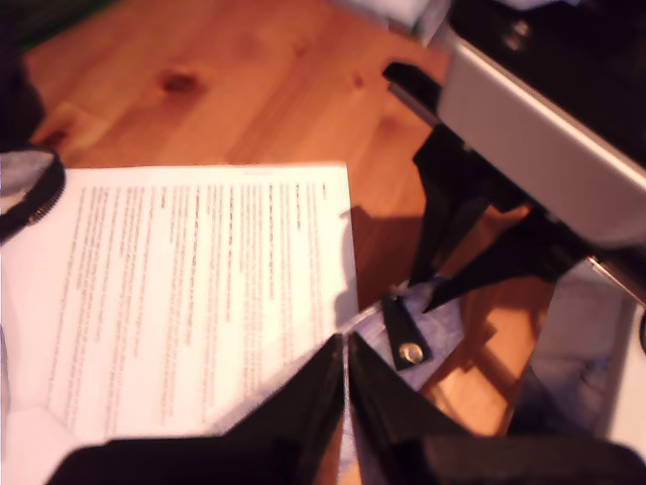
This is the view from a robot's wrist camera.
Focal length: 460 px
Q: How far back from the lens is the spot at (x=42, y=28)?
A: Measured from the camera, the spot at (x=42, y=28) is 40 centimeters away.
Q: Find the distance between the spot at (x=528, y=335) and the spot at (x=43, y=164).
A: Measured point to point, the spot at (x=528, y=335) and the spot at (x=43, y=164) are 38 centimeters apart.
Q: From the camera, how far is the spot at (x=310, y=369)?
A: The camera depth at the spot at (x=310, y=369) is 11 centimeters.
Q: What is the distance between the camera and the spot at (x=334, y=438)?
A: Relative to the camera, the spot at (x=334, y=438) sits at a depth of 11 centimeters.
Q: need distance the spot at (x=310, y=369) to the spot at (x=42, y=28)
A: From the spot at (x=310, y=369) to the spot at (x=42, y=28) it is 45 centimeters.
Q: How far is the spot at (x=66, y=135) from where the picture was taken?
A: The distance from the camera to the spot at (x=66, y=135) is 37 centimeters.
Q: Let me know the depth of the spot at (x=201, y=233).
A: In camera coordinates, the spot at (x=201, y=233) has a depth of 35 centimeters.
